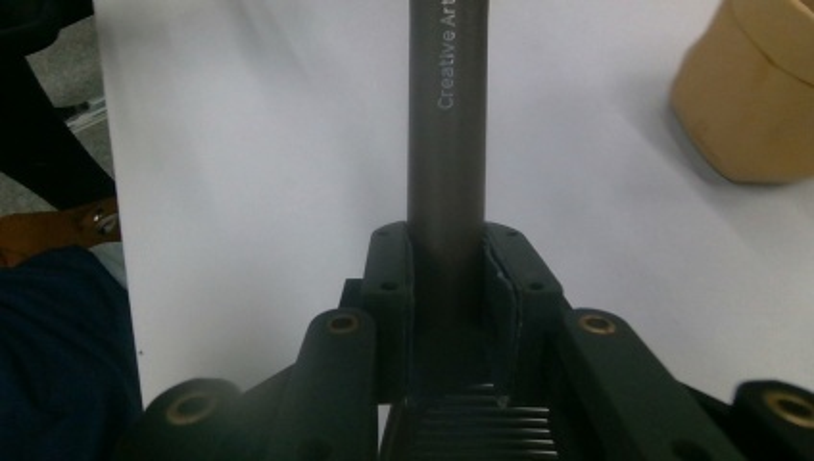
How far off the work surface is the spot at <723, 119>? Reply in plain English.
Its height is 2.8 cm.
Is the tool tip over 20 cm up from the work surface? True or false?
False.
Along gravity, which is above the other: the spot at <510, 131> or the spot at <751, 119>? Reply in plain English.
It's the spot at <751, 119>.
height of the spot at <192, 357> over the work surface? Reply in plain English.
Its height is 0.0 cm.
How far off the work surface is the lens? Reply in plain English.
It's 19.4 cm up.
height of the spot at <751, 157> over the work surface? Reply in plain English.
Its height is 2.3 cm.
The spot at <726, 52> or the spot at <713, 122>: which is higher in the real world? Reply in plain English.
The spot at <726, 52> is higher.
